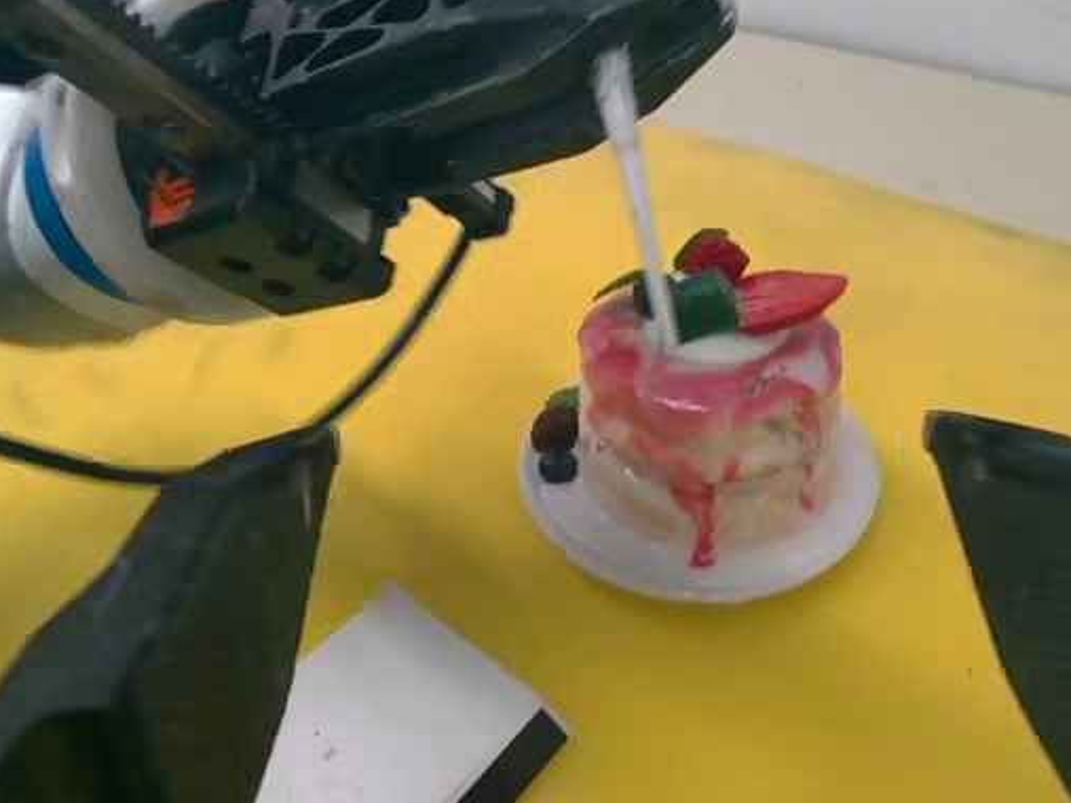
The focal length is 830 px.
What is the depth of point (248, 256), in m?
0.145
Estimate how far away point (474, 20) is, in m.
0.118
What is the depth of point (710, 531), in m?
0.248
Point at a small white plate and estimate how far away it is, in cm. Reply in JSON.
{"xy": [643, 565], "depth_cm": 25.3}
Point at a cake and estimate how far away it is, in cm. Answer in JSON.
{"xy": [704, 446], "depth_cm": 23.2}
